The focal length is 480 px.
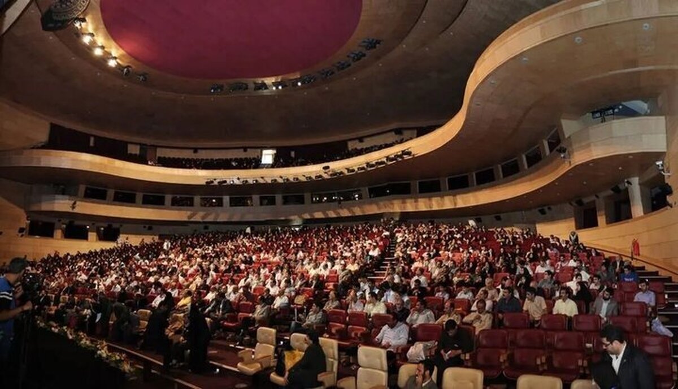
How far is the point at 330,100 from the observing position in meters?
27.6

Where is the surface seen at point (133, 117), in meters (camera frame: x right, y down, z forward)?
(-12.76, -4.74, 29.80)

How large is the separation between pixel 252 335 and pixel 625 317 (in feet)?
22.2

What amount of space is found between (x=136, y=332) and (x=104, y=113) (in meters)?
22.2

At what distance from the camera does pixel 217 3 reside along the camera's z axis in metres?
17.3

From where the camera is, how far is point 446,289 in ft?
33.6

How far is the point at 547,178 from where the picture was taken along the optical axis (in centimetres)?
1703

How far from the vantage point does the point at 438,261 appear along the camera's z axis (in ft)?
42.4

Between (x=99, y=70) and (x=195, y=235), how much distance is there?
35.1ft

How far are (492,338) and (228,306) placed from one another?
6.32 metres

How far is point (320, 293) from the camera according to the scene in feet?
37.0

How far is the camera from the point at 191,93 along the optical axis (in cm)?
2655

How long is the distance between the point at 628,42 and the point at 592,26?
1.04 metres

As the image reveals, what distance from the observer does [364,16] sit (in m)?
18.2

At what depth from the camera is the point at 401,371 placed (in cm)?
550

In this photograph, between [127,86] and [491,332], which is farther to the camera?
[127,86]

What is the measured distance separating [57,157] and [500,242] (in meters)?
21.4

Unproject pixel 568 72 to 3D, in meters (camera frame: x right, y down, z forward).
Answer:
(5.81, -3.10, 12.19)

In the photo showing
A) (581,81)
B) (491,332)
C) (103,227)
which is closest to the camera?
(491,332)

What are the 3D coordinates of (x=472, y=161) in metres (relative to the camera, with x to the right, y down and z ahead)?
(6.29, -1.53, 22.62)

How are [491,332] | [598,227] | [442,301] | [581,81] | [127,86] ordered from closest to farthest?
[491,332] < [442,301] < [581,81] < [598,227] < [127,86]

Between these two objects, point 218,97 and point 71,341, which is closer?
point 71,341

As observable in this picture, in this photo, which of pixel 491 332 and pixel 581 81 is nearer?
pixel 491 332
